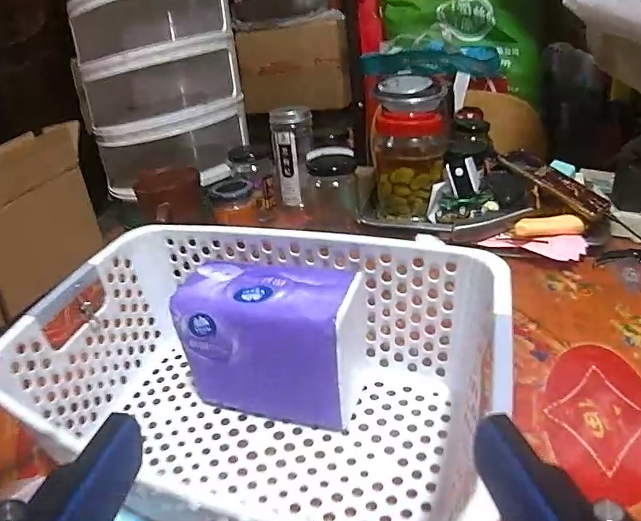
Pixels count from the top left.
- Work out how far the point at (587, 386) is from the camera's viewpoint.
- 32.4 centimeters
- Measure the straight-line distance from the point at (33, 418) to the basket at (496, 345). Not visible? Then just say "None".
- 24.0 centimeters
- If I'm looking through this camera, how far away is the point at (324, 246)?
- 32.6 centimeters
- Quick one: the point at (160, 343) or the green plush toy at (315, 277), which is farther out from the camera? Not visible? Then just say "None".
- None
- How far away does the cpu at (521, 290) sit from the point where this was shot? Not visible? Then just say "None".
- None
